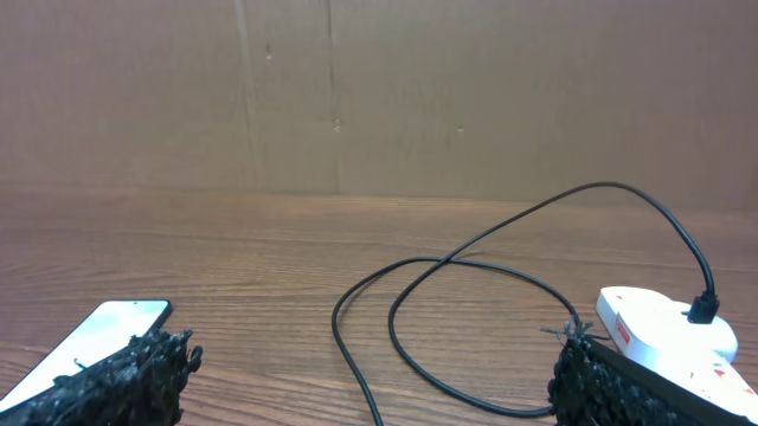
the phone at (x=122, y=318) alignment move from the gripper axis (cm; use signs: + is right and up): (-25, -18)
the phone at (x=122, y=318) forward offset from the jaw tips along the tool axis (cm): 22
